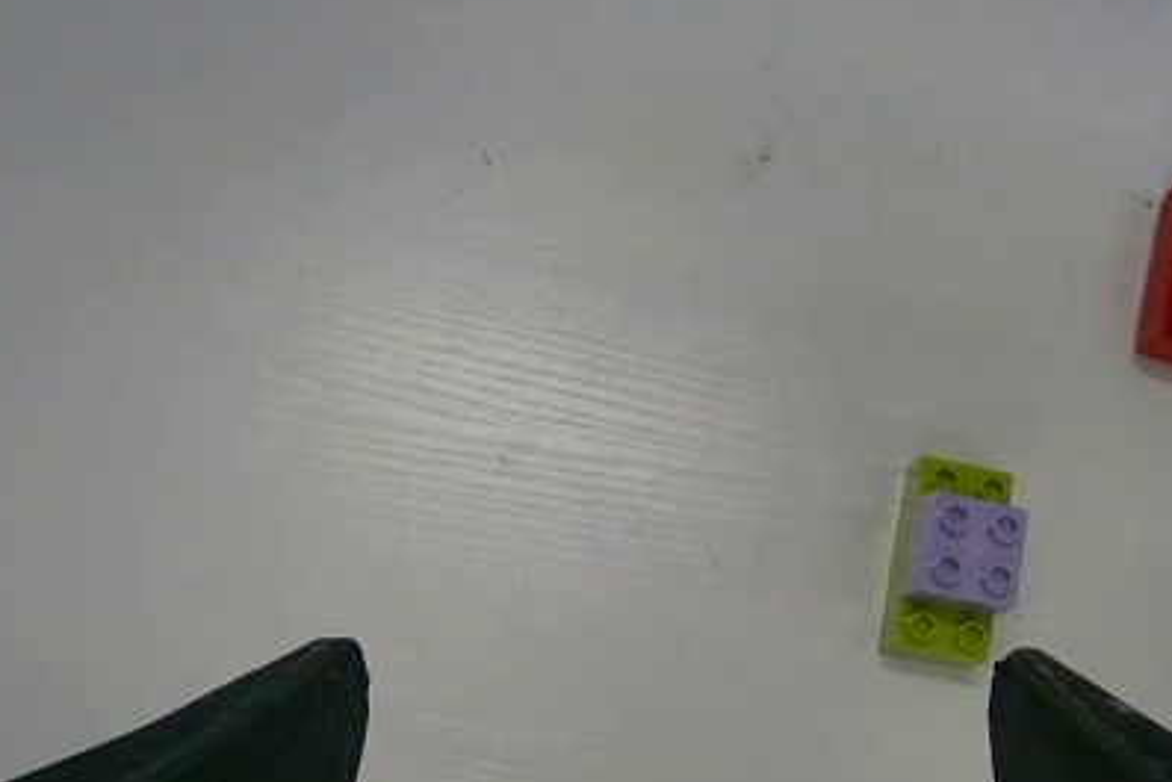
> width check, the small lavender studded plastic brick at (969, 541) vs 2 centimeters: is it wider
yes
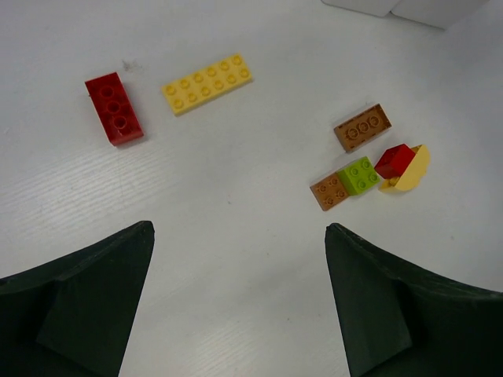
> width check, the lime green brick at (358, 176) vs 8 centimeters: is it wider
no
